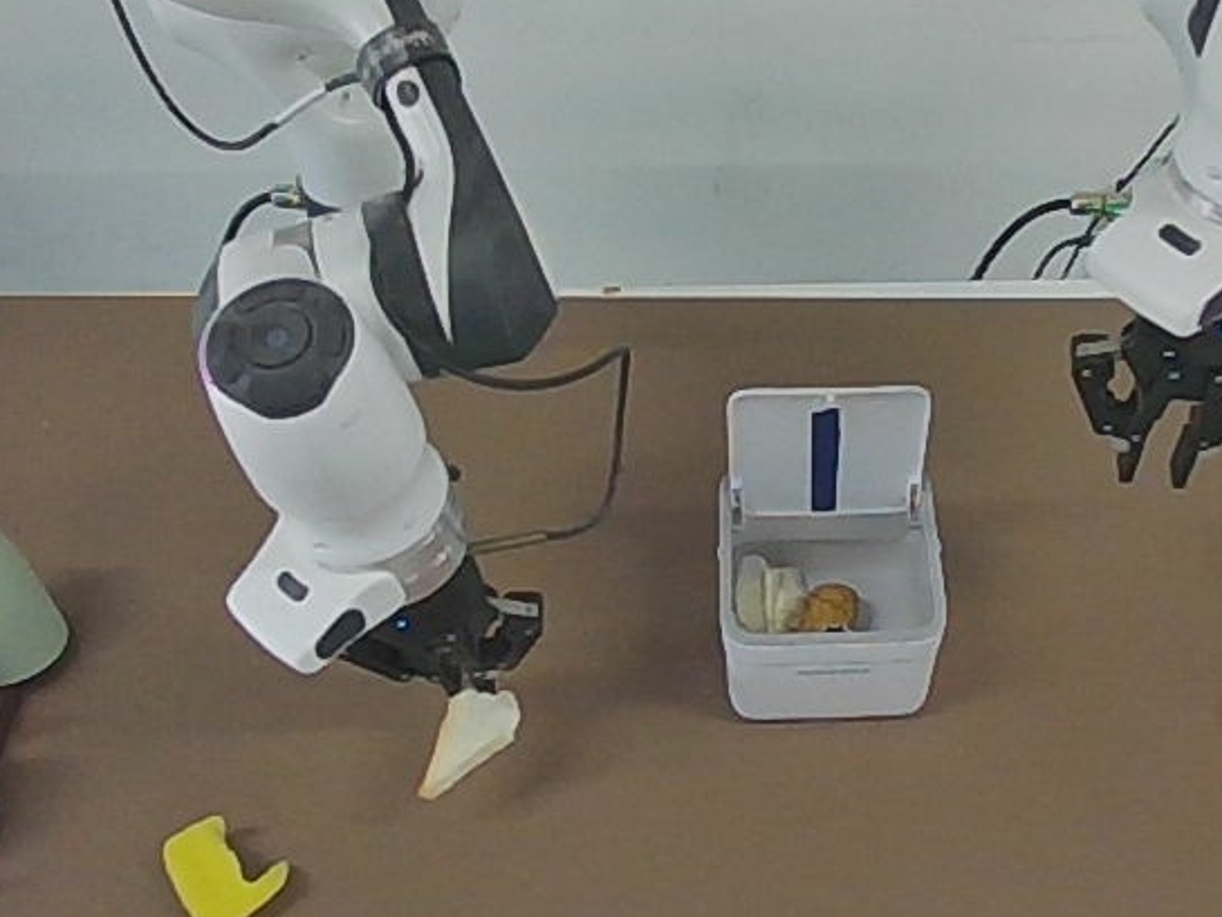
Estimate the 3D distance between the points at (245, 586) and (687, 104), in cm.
127.9
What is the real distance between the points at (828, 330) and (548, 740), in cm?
46.0
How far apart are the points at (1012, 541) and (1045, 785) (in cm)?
21.4
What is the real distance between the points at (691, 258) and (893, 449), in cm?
118.0
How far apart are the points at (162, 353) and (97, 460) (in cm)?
12.3
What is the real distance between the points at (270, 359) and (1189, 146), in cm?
43.1
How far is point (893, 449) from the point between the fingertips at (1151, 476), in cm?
18.3
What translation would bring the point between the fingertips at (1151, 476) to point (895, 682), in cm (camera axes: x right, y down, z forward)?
-14.9, 13.6, 10.4
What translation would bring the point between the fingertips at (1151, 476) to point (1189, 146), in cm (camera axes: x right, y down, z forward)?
-3.1, -14.4, -19.3
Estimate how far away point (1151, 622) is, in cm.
105.0
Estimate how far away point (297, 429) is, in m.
0.60
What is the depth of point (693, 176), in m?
1.92
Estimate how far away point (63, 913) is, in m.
0.90
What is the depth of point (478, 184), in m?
0.68
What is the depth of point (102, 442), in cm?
113.0
